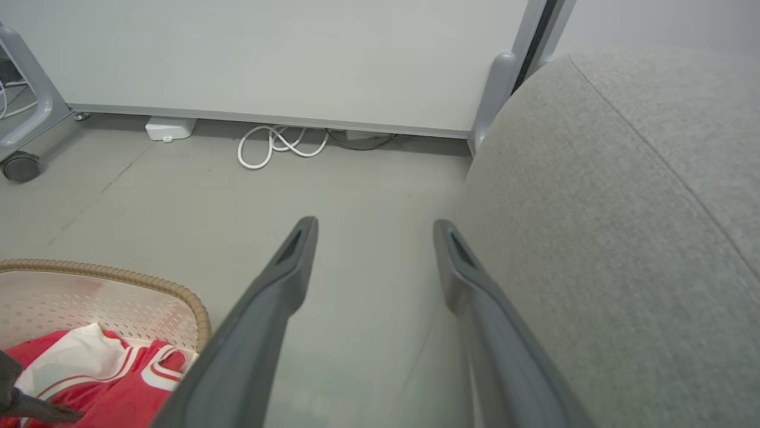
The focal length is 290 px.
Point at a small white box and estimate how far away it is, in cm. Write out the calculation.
Position in the image: (170, 126)
Edges: (145, 128), (192, 131)
Size in the image = √((192 - 145)² + (131 - 128)²) = 47 px
Physical size ≈ 10.2 cm
Depth = focal length · physical size / size in the image = 290 · 10.2 / 47 = 62.9 cm
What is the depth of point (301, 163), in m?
0.640
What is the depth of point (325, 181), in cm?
60.5
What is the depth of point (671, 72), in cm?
18.2
